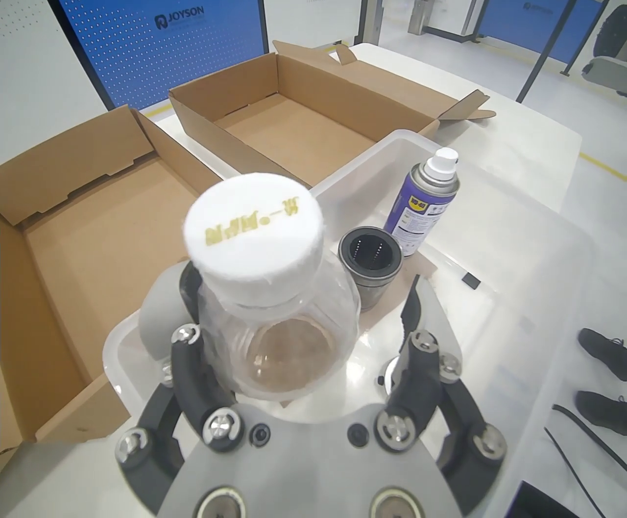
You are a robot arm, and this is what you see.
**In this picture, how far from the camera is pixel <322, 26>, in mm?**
~2313 mm

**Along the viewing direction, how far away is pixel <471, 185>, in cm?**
~20.5 cm

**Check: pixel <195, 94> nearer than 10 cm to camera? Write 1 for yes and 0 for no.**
0

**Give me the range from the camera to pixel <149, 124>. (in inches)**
~11.5 in

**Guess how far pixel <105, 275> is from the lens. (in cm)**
~24.6 cm

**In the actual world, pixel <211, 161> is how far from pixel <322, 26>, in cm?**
~309.8 cm

